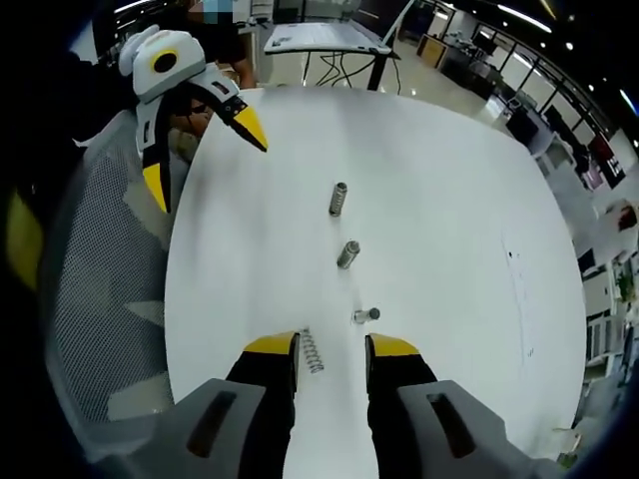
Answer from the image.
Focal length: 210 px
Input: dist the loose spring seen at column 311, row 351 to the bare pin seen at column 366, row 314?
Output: approximately 0.082m
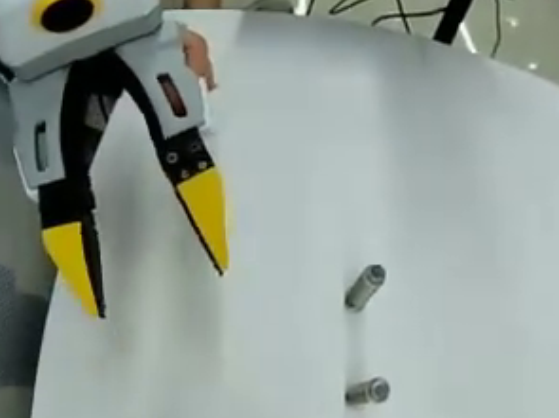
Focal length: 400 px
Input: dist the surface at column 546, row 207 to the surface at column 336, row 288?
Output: approximately 0.273m
